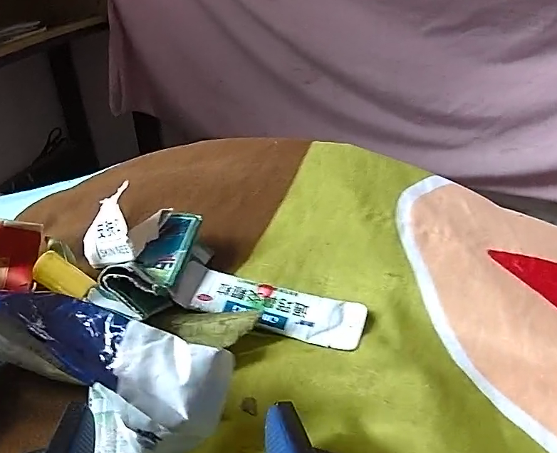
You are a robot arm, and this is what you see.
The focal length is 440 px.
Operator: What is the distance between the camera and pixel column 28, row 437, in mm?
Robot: Somewhere near 117 millimetres.
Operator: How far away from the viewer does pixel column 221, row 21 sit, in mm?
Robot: Roughly 910 millimetres from the viewpoint.
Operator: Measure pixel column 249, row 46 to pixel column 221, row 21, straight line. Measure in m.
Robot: approx 0.084 metres
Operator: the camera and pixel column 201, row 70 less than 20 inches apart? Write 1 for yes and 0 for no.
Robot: 0
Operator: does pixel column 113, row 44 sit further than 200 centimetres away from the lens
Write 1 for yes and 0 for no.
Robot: 0
